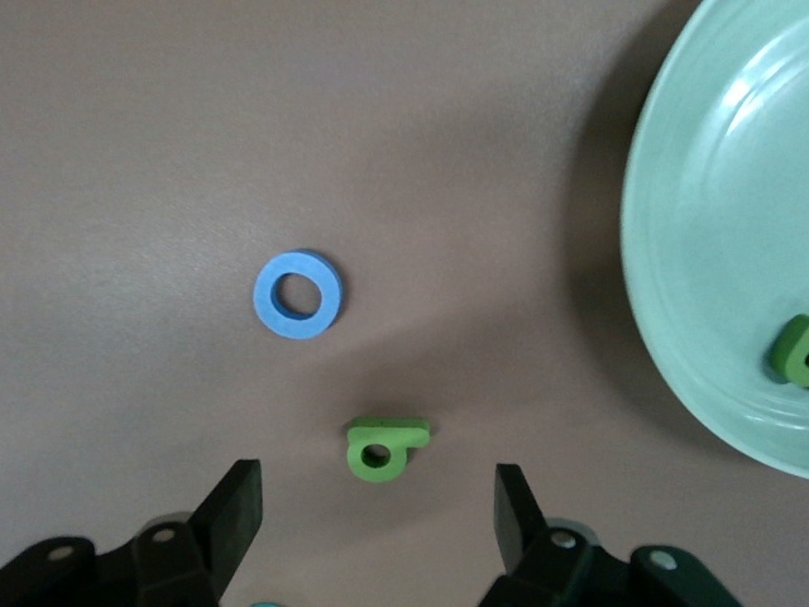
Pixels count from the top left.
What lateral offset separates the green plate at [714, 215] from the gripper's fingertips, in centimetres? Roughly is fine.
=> 12 centimetres right
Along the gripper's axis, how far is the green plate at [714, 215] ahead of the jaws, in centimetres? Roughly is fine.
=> 2 centimetres
